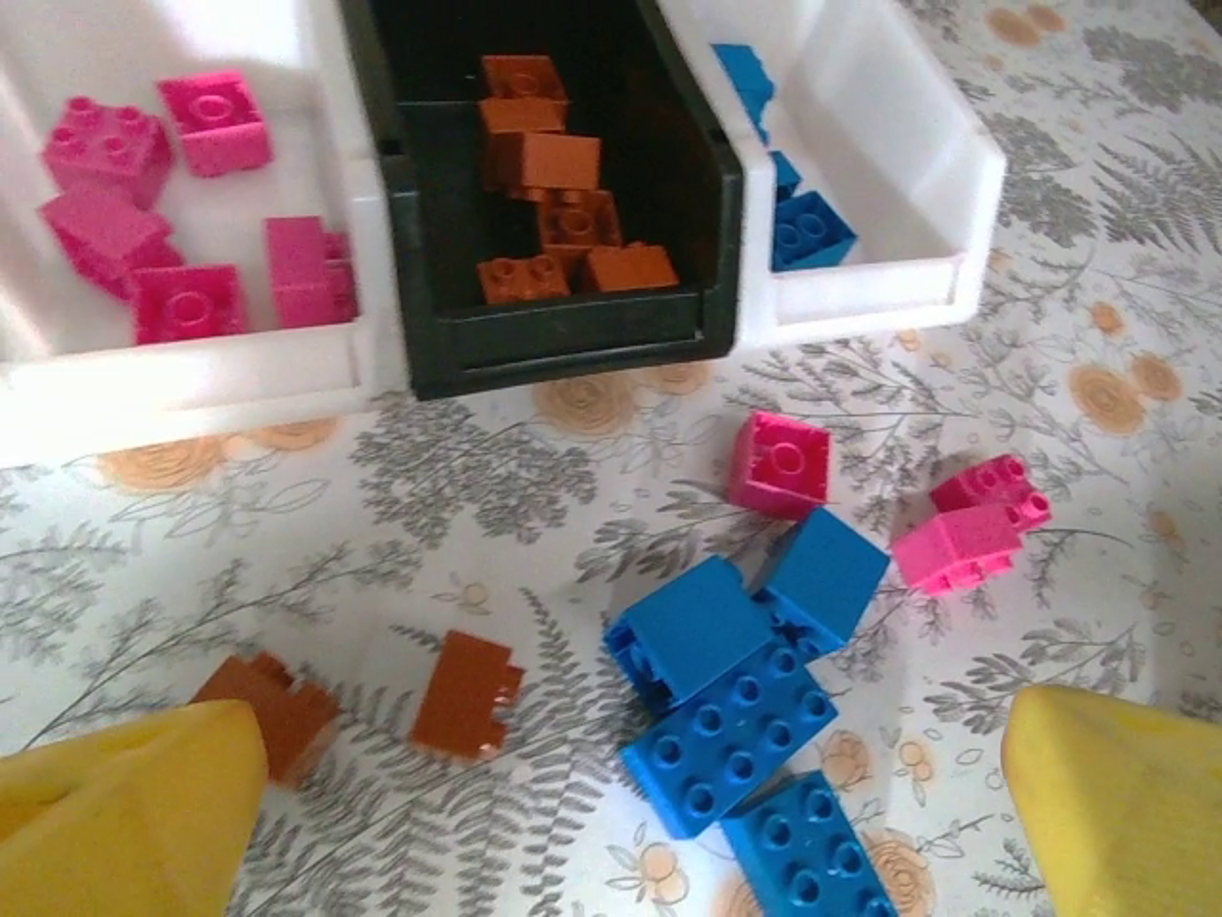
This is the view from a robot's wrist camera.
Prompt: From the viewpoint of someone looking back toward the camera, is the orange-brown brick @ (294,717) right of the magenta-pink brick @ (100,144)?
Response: no

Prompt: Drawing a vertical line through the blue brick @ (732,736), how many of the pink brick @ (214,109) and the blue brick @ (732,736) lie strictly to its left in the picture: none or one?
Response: one

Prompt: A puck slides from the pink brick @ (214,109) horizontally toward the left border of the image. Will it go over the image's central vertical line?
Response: no

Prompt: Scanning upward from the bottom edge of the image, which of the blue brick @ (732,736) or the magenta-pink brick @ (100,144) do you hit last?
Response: the magenta-pink brick

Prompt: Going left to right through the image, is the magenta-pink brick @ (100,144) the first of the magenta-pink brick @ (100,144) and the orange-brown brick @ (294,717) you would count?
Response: yes

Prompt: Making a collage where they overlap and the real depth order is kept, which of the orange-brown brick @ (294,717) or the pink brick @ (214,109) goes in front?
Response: the orange-brown brick

